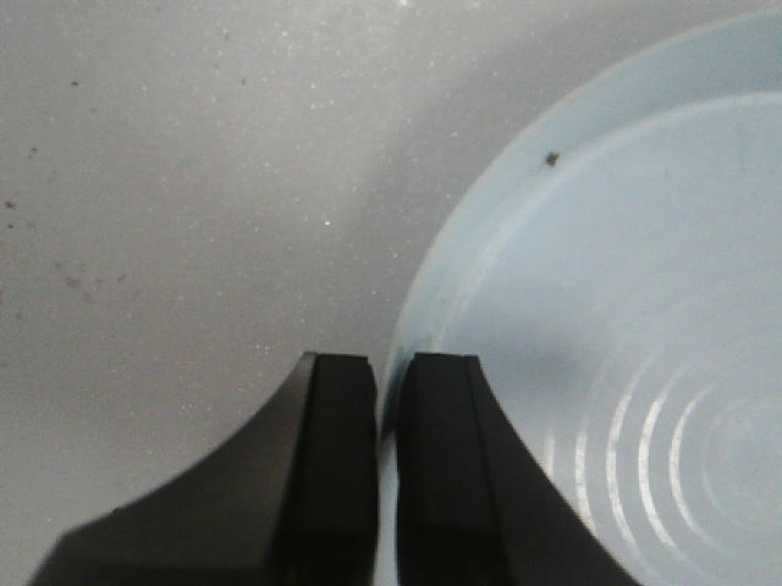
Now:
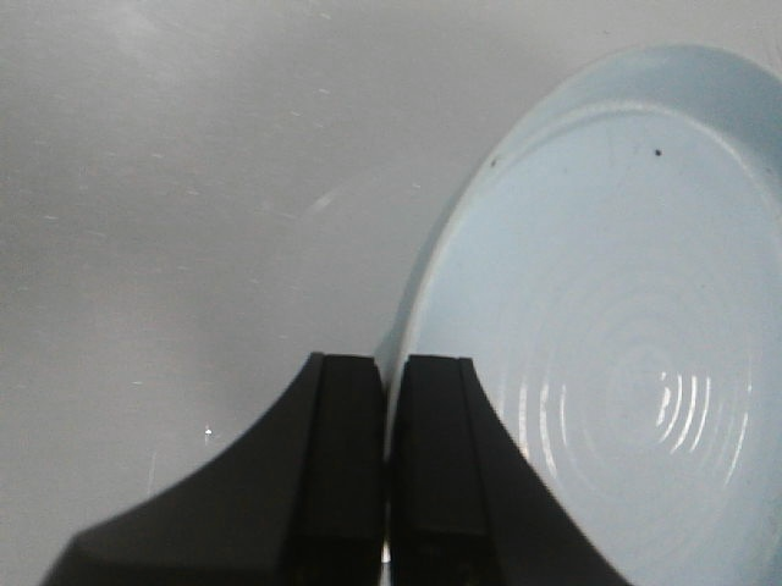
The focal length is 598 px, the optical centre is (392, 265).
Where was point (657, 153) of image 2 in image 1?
out of view
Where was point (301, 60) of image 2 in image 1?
out of view
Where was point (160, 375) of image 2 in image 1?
[698, 222]
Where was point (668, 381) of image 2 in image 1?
out of view
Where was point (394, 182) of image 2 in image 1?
out of view
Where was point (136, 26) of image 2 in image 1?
out of view
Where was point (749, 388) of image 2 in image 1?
out of view
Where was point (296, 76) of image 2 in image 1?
out of view
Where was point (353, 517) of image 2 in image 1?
on the gripper
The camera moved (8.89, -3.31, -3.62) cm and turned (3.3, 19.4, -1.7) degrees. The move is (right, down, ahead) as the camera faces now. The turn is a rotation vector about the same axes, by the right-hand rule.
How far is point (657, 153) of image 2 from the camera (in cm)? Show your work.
Same point in image 1: out of view, so can't triangulate
Estimated depth ≈ 15.7 cm
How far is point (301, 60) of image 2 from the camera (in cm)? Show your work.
Same point in image 1: out of view, so can't triangulate
Estimated depth ≈ 19.7 cm
